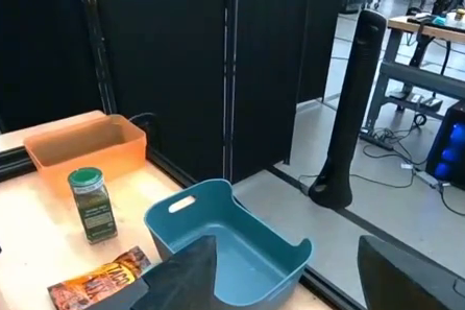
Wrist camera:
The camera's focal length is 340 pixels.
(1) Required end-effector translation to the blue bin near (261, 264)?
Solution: Left: 0.3 centimeters / down: 21.4 centimeters / forward: 31.7 centimeters
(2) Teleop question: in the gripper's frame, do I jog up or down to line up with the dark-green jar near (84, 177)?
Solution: Down
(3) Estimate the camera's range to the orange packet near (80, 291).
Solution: Around 41.5 centimeters
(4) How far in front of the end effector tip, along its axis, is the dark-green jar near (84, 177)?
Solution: Around 32.8 centimeters
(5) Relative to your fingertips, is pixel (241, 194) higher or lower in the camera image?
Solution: Higher
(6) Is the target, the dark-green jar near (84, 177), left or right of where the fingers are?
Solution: Left
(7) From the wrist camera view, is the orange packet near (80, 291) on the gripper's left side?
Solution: Yes
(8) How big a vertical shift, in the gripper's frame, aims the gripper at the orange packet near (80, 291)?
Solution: Down: 20.9 centimeters
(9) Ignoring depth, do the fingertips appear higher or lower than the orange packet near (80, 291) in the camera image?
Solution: Higher
